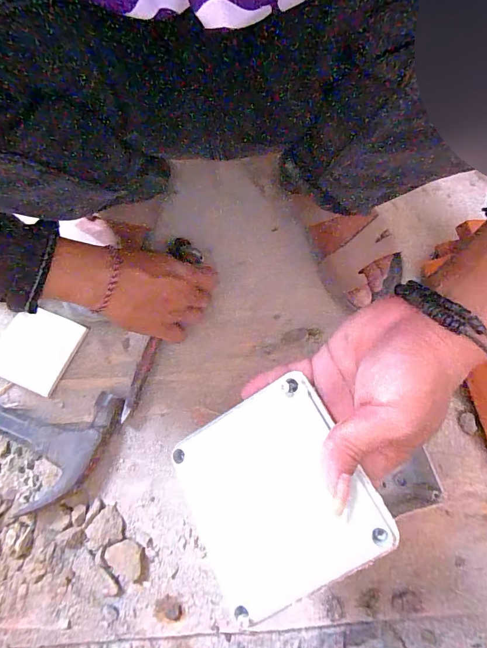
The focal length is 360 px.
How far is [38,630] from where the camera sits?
1.186ft

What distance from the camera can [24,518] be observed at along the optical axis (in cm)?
37.6

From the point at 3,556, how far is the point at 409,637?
1.227 feet

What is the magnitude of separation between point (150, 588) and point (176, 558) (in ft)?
0.104

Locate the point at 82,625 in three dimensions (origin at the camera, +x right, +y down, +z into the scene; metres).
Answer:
(-0.144, 0.263, 0.362)

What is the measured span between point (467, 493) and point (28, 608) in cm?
42.8

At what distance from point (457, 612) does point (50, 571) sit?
0.370 m

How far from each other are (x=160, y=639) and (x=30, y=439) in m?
0.215

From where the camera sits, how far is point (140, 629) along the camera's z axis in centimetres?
36.4

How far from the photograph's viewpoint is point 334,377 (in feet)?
0.816

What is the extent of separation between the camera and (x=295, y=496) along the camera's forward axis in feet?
0.752

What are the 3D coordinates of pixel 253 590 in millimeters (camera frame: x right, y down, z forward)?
(5, 144, 223)

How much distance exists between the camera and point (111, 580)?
0.368 m

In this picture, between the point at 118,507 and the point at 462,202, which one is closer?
the point at 118,507

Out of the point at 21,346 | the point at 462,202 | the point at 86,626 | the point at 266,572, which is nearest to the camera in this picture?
the point at 266,572

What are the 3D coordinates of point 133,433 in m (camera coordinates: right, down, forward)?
(-0.119, 0.113, 0.409)

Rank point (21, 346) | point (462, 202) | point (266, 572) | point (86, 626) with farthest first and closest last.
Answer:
point (462, 202)
point (21, 346)
point (86, 626)
point (266, 572)

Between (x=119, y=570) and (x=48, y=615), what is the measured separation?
0.227 feet

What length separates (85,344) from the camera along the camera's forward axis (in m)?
0.431

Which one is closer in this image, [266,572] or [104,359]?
[266,572]

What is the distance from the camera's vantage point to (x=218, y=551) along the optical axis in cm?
23.6

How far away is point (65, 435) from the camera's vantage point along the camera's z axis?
1.239 ft
